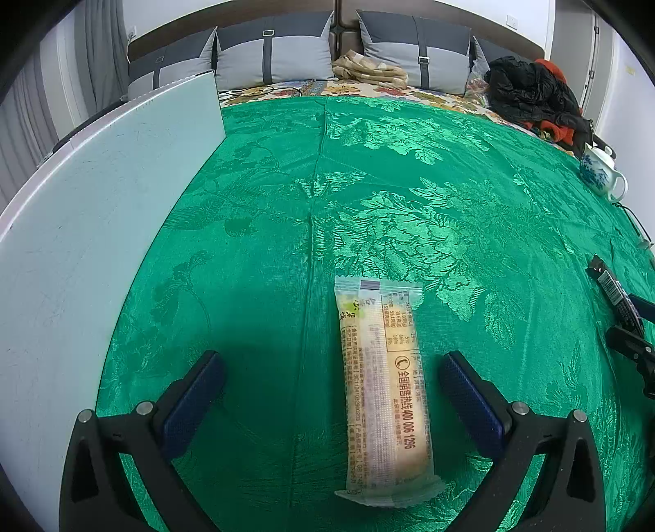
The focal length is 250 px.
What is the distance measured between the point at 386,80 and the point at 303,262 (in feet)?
3.508

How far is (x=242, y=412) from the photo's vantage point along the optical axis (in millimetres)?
98

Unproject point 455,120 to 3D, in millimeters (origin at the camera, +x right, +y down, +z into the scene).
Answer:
(219, -281, 336)

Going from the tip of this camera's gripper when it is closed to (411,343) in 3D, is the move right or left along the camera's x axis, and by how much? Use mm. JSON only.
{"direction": "right", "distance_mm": 34}

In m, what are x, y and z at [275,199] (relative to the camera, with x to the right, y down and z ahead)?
(-0.043, -0.064, 0.185)

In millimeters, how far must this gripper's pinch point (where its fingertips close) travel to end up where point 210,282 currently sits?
80

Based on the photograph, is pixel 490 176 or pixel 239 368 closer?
pixel 239 368

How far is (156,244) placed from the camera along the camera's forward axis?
0.524 ft

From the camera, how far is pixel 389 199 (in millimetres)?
186

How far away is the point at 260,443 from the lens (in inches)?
3.54

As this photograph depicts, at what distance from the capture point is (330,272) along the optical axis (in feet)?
0.470

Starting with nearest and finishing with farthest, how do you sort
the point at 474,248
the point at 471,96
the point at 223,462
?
the point at 223,462 → the point at 474,248 → the point at 471,96

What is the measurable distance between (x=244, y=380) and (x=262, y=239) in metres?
0.090

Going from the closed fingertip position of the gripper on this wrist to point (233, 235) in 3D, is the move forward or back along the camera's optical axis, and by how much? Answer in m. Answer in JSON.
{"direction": "forward", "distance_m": 0.031}

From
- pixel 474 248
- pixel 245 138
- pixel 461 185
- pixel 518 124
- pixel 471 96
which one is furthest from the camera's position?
pixel 471 96

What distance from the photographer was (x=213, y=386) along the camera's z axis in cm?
9.5

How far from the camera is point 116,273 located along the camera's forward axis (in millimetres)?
127

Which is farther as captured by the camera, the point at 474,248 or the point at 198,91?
the point at 198,91

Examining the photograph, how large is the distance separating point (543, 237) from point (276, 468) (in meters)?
0.262

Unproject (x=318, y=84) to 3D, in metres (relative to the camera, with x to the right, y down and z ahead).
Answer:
(-0.048, -0.781, 0.777)

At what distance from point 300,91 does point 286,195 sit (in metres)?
0.787

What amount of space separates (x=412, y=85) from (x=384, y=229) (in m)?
1.159

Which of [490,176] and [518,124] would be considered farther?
[518,124]

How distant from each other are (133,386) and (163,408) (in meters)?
0.065

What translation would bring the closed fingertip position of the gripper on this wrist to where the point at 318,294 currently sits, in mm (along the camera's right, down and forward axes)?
(-6, -28, 4)

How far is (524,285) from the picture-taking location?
0.450ft

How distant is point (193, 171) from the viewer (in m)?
0.213
